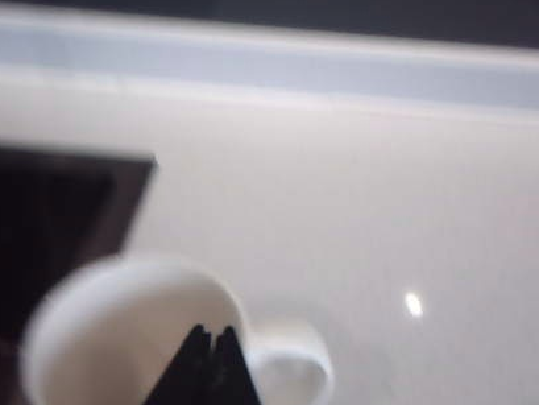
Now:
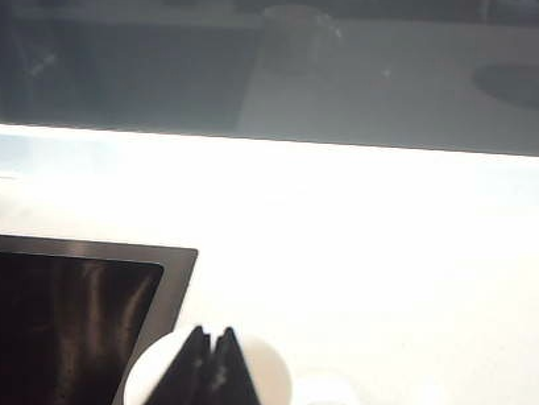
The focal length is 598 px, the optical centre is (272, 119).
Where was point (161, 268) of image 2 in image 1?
[110, 178]
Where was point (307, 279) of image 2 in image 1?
[281, 194]
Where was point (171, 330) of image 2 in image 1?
[117, 251]
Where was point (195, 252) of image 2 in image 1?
[153, 162]
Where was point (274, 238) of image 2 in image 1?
[246, 147]
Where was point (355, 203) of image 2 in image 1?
[341, 110]
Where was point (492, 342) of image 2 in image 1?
[491, 270]
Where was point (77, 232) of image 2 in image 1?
[16, 137]
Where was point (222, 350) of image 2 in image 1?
on the gripper
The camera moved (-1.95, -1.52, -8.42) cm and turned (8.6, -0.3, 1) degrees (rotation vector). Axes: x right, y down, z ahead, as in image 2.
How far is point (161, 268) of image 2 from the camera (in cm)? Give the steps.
Same point in image 1: (110, 178)
Lens distortion: small
Without the rotation = (110, 178) rotated by (-8.6, 0.3, -1) degrees = (111, 273)
Shift in x = 111 - 161 = -50 px
Pixels from centre = 111 - 272 = -161 px
Depth = (focal length * move right - pixels from centre * move ahead) / shift = (598 * (-1.95) - (-161) * (-8.42)) / (-50) = (-1166.1 - 1355.62) / (-50) = -2521.72 / (-50) = 50.4 cm
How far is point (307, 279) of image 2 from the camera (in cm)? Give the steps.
Same point in image 1: (281, 194)
Lens distortion: small
Without the rotation = (281, 194) rotated by (-8.6, 0.3, -1) degrees = (287, 287)
Shift in x = 287 - 307 = -20 px
Pixels from centre = 287 - 272 = 15 px
Depth = (focal length * move right - pixels from centre * move ahead) / shift = (598 * (-1.95) - 15 * (-8.42)) / (-20) = (-1166.1 - (-126.3)) / (-20) = -1039.8 / (-20) = 52.0 cm
